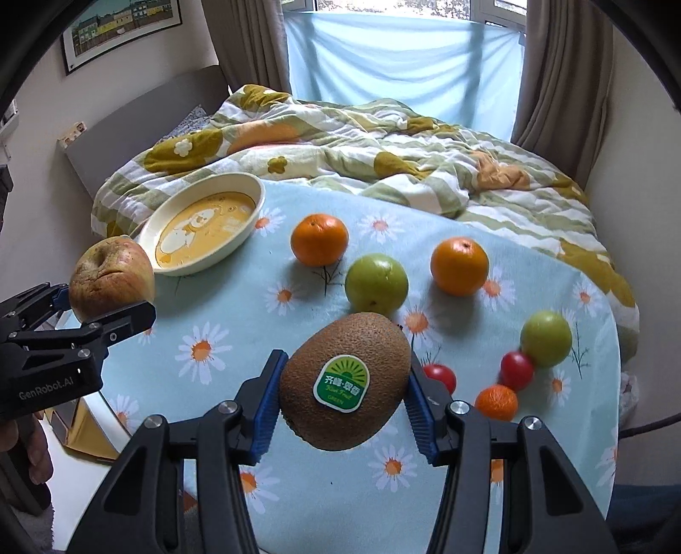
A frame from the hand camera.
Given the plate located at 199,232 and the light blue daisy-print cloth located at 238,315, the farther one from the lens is the plate.
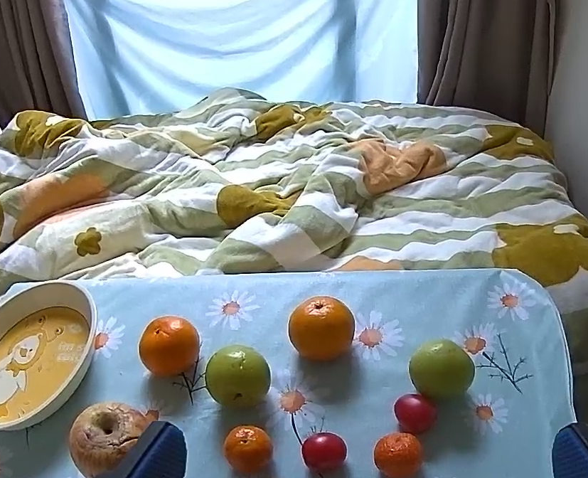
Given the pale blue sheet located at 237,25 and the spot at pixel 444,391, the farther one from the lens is the pale blue sheet located at 237,25.
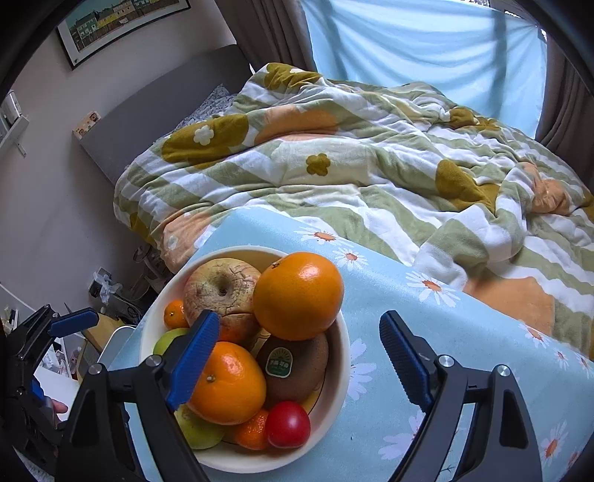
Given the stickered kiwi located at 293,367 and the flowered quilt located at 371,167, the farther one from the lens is the flowered quilt.
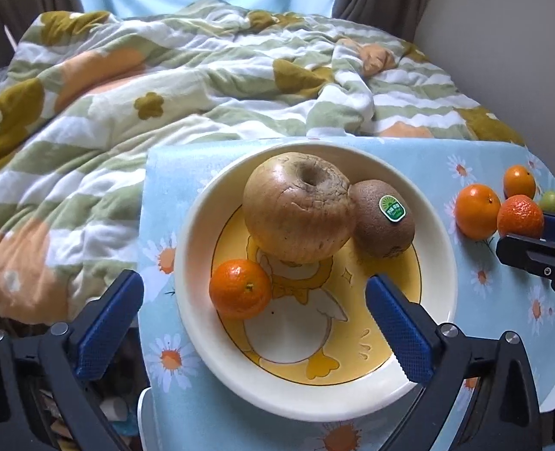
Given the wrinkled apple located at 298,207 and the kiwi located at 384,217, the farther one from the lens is the kiwi.
